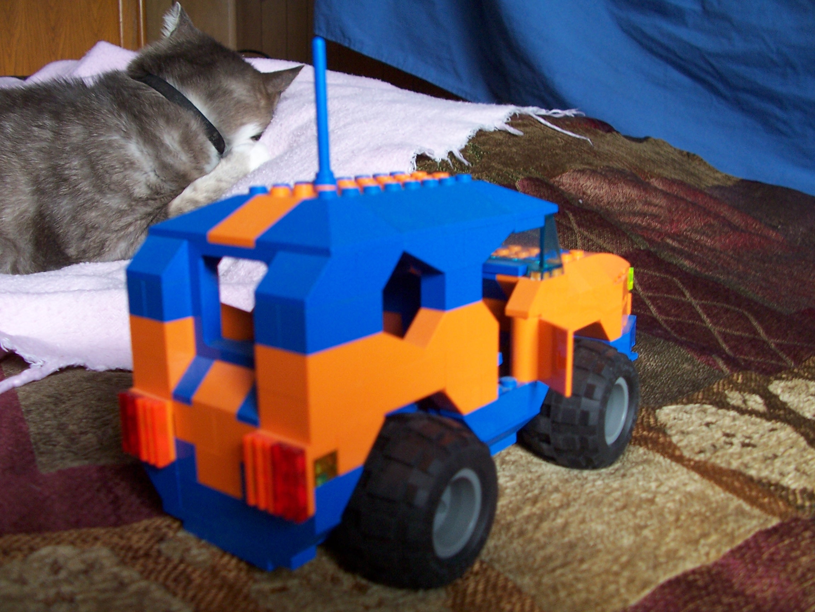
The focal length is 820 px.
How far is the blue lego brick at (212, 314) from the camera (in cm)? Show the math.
Edge pixels: (191, 247), (252, 367)
True size ≈ 3.2 cm
Size in the image = √((252 - 191)² + (367 - 247)²) = 135 px
Depth = focal length · true size / size in the image = 820 · 3.2 / 135 = 19.4 cm
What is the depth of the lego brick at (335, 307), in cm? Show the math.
Edge pixels: (255, 301), (382, 301)
True size ≈ 2.8 cm
Size in the image = 382 - 255 = 127 px
Depth = focal length · true size / size in the image = 820 · 2.8 / 127 = 18.1 cm
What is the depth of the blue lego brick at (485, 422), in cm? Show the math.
Edge pixels: (442, 415), (544, 384)
True size ≈ 3.1 cm
Size in the image = √((544 - 442)² + (415 - 384)²) = 107 px
Depth = focal length · true size / size in the image = 820 · 3.1 / 107 = 23.8 cm
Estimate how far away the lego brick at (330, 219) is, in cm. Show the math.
Edge pixels: (237, 215), (391, 222)
True size ≈ 3.5 cm
Size in the image = √((391 - 237)² + (222 - 215)²) = 154 px
Depth = focal length · true size / size in the image = 820 · 3.5 / 154 = 18.6 cm
